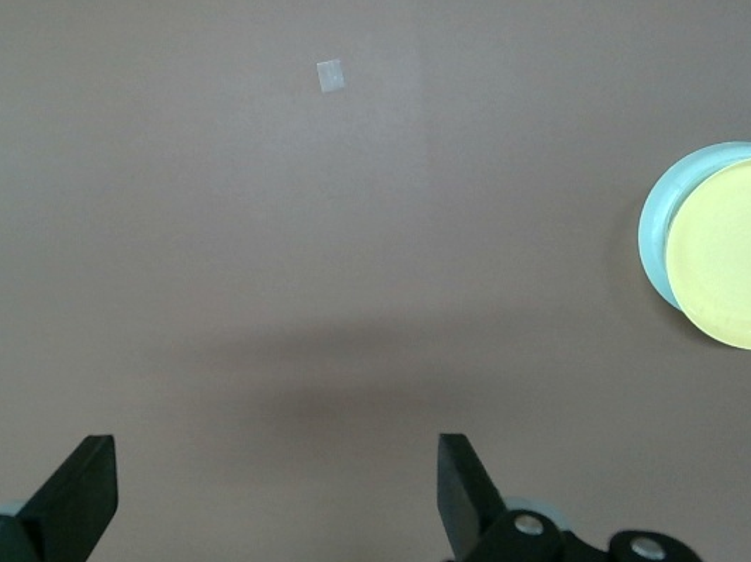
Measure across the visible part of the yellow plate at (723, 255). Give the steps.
Real size ≈ 15.1 cm
Edge pixels: (711, 178), (711, 335)
Size in the image = 335 − 178 = 157 px
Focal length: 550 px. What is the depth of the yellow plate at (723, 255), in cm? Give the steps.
Depth = focal length × real size / size in the image = 550 × 15.1 / 157 = 52.9 cm
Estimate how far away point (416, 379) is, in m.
0.57
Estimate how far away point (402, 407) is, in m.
0.58
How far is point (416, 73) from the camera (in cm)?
54.3
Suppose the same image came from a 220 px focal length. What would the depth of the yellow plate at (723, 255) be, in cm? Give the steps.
Depth = focal length × real size / size in the image = 220 × 15.1 / 157 = 21.2 cm
